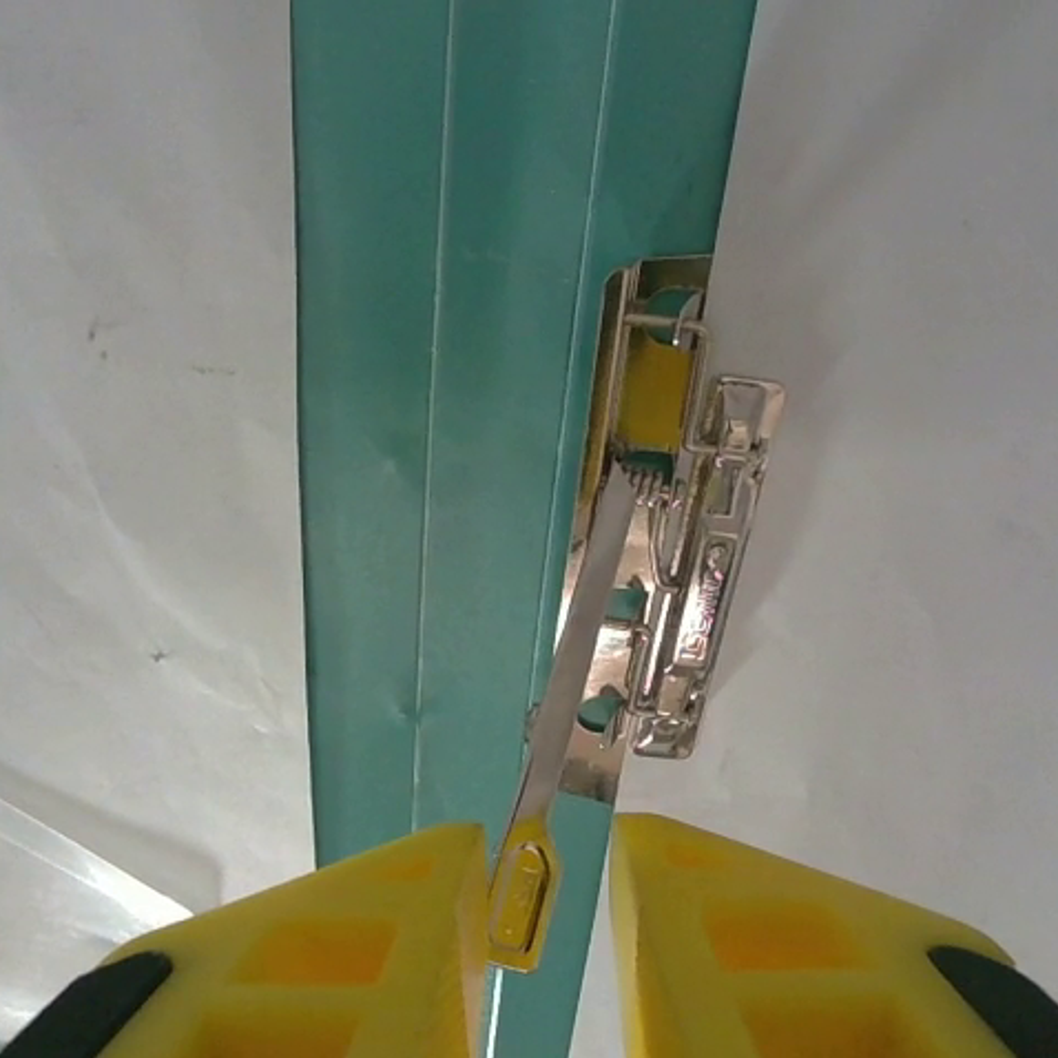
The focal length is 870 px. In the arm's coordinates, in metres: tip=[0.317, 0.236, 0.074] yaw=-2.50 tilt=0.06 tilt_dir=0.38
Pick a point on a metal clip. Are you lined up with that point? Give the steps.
Metal clip: at (687, 554)
Spot straight below the gripper: (554, 802)
Offset right in the picture: about 0.019 m
Offset up in the picture: about 0.009 m
Picture right, in the arm's axes = (cos(yaw), sin(yaw)) = (cos(-2.50), sin(-2.50)) = (-0.801, -0.598)
Picture up, in the arm's axes = (-sin(yaw), cos(yaw)) = (0.598, -0.801)
Move = offset right * picture right + offset up * picture up = 0.019 * (-0.801, -0.598) + 0.009 * (0.598, -0.801) = (-0.010, -0.019) m
Goal = tip + move = (0.317, 0.236) + (-0.010, -0.019) = (0.307, 0.217) m
Distance to move = sqrt((-0.010)^2 + (-0.019)^2) = 0.021 m
Lined up (within 0.02 m)? 0.021 >= 0.02, so no
